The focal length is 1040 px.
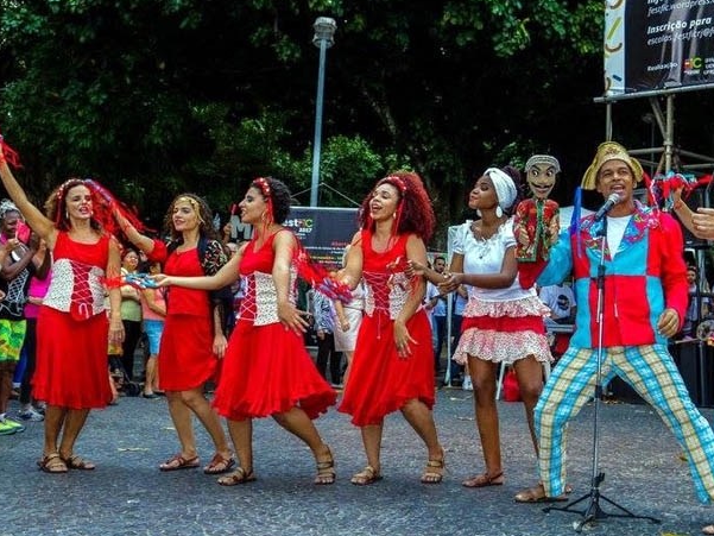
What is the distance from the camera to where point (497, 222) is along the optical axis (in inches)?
254

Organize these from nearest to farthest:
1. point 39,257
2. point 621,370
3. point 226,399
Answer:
point 621,370 → point 226,399 → point 39,257

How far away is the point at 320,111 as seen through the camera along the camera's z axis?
16.8 m

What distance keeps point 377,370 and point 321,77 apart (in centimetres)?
1039

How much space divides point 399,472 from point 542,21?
11.0 metres

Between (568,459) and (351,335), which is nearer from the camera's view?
(568,459)

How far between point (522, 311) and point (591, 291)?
791 millimetres

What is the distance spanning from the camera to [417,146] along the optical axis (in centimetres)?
1851

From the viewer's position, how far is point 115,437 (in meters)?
8.62

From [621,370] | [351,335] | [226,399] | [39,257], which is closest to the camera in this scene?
[621,370]

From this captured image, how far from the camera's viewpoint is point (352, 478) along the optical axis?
656cm

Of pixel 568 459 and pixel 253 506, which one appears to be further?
pixel 568 459

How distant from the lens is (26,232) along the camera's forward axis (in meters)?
9.65

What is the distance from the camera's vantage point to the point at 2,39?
66.8 feet

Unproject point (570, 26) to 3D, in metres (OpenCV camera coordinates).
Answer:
(3.44, -3.88, 16.55)

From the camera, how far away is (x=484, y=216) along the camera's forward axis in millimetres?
6487

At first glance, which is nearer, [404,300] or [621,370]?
[621,370]

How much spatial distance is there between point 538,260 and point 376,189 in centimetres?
130

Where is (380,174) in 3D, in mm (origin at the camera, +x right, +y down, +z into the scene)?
(888, -3498, 38594)

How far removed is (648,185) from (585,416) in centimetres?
569

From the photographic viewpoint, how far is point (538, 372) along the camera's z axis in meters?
6.24

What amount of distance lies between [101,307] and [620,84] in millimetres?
9206

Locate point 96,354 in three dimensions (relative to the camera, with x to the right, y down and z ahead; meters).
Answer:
(-1.72, 0.57, 6.93)
